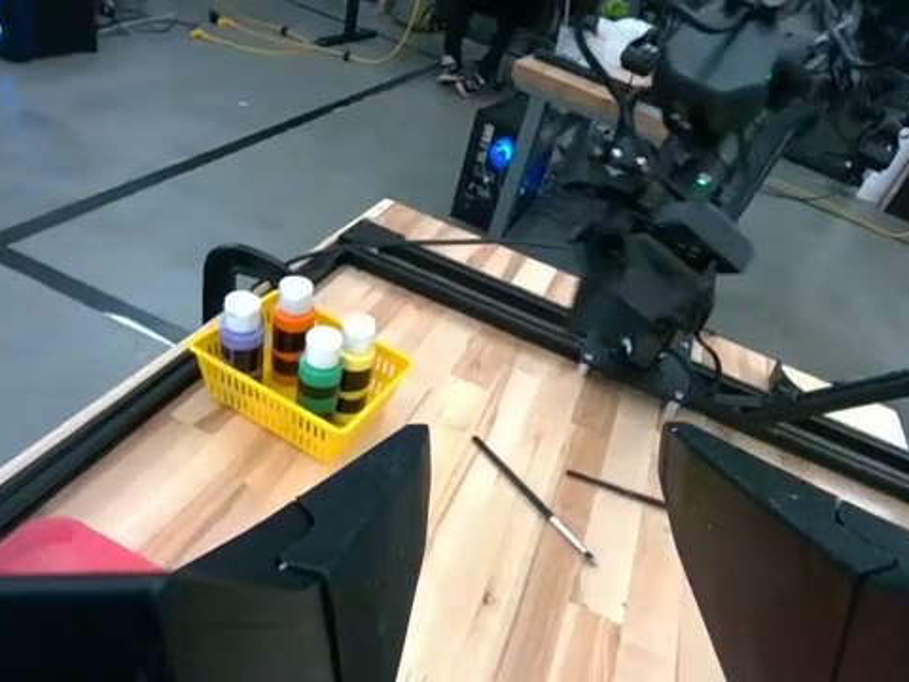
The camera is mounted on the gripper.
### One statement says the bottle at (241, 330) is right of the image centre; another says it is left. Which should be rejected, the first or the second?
the first

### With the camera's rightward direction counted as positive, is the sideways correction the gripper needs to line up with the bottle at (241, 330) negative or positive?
negative

